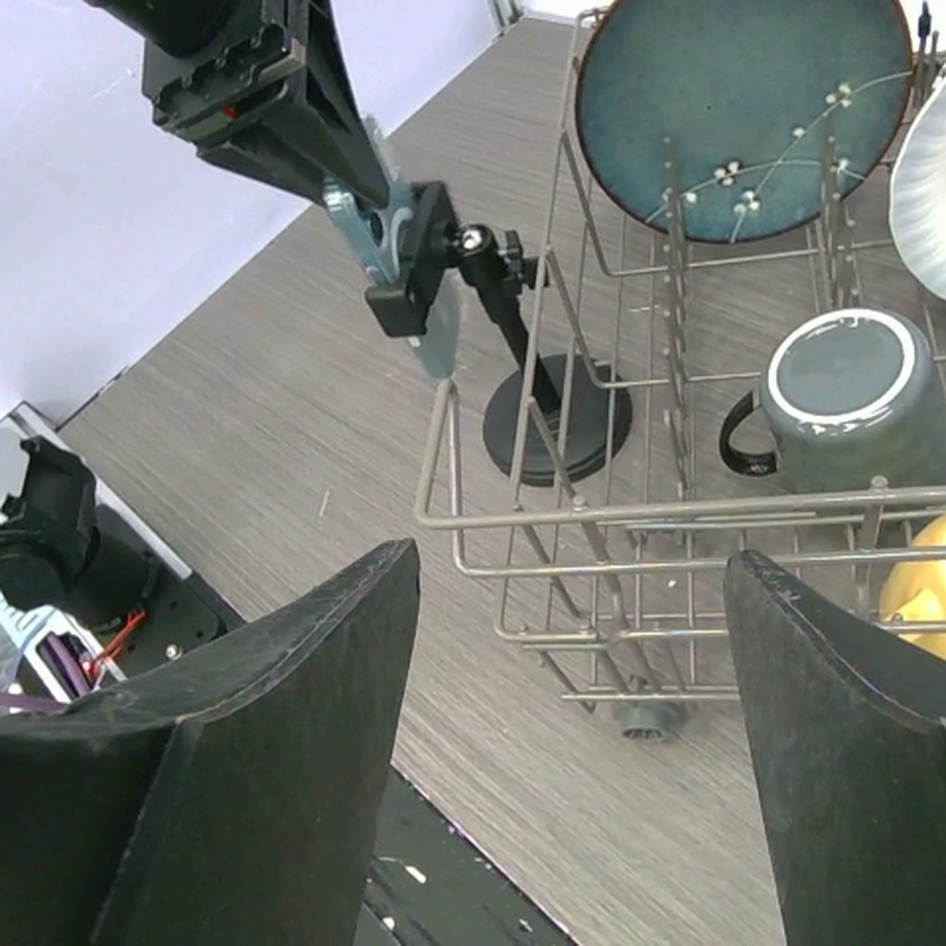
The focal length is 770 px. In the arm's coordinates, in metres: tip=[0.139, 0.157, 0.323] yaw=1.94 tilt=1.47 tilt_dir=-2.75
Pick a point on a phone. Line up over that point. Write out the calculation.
Phone: at (399, 312)
Spot straight below the gripper: (734, 833)
Gap right in the image ≈ -0.130 m
Gap up in the image ≈ 0.225 m
Image right, in the arm's axes = (cos(yaw), sin(yaw)) = (cos(1.94), sin(1.94)) = (-0.361, 0.933)
Image up, in the arm's axes = (-sin(yaw), cos(yaw)) = (-0.933, -0.361)
Move = gap right · image right + gap up · image up = -0.130 · (-0.361, 0.933) + 0.225 · (-0.933, -0.361) = (-0.163, -0.203) m
Target = tip + move = (0.139, 0.157) + (-0.163, -0.203) = (-0.024, -0.046) m
Distance to move = √((-0.163)² + (-0.203)²) = 0.260 m
Already lined up (within 0.02 m)? 0.260 ≥ 0.02, so no
